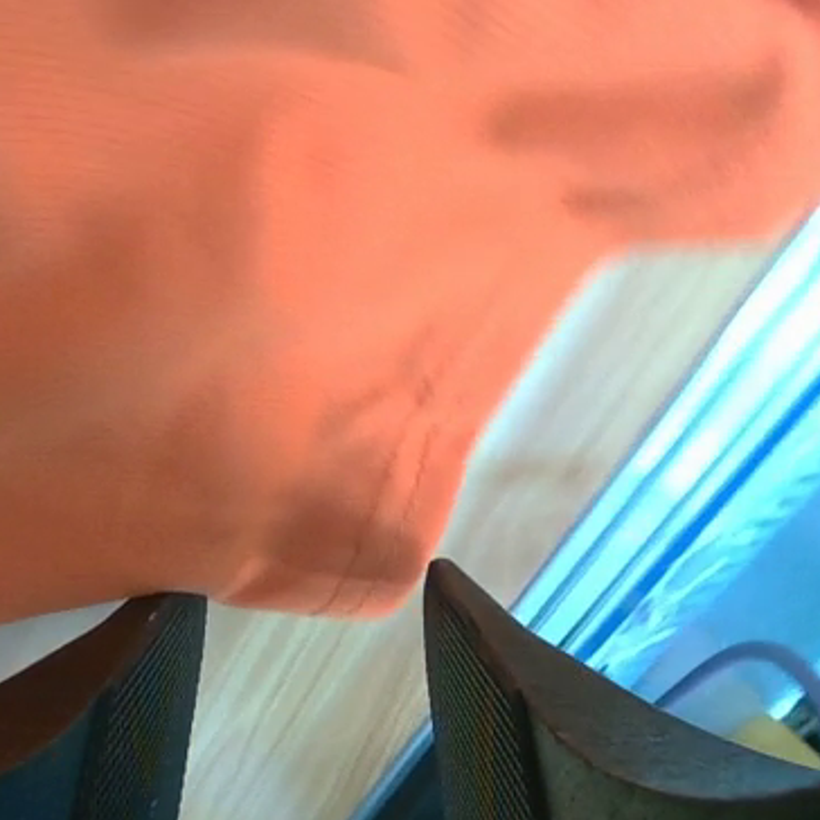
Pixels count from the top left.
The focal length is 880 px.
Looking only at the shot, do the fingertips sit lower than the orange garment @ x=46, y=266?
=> Yes.
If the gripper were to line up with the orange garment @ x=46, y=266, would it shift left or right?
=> Left, that's it.
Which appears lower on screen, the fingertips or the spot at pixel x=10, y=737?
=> In the picture, the spot at pixel x=10, y=737 appears lower than the fingertips.
